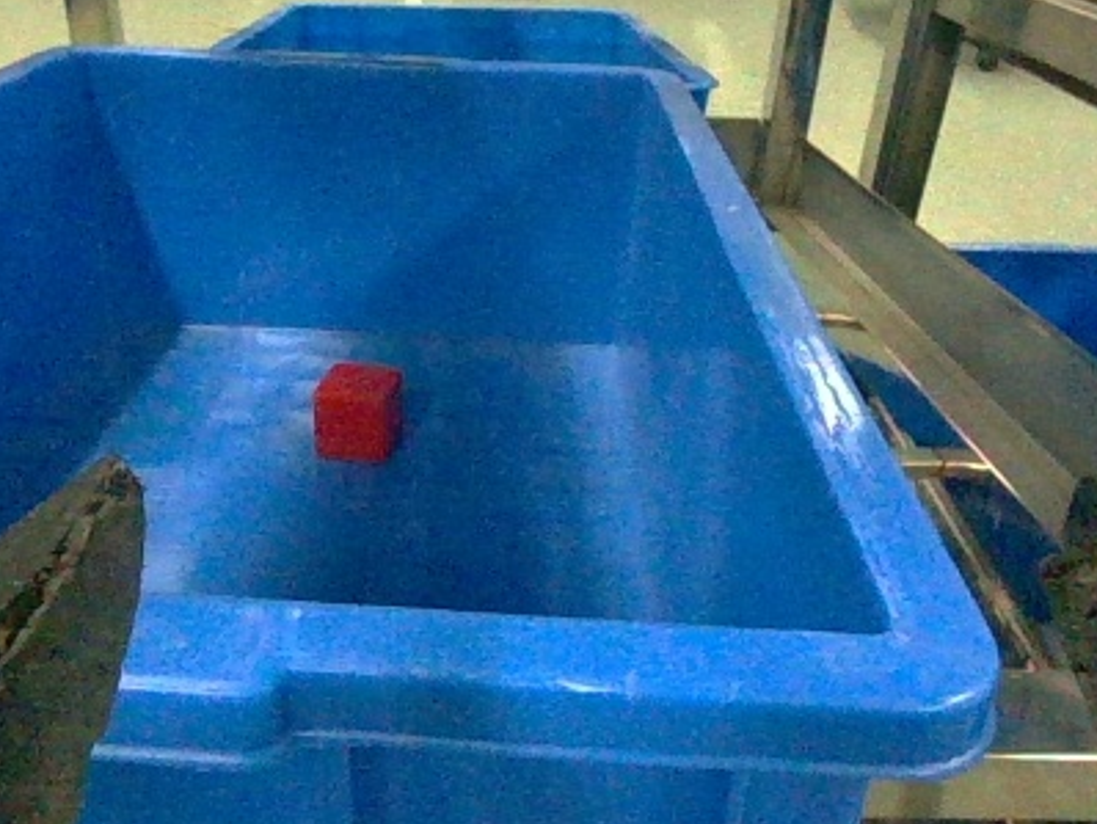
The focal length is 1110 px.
> Am I right that the red block seen at <359, 392> is wider than 0.7in?
Yes
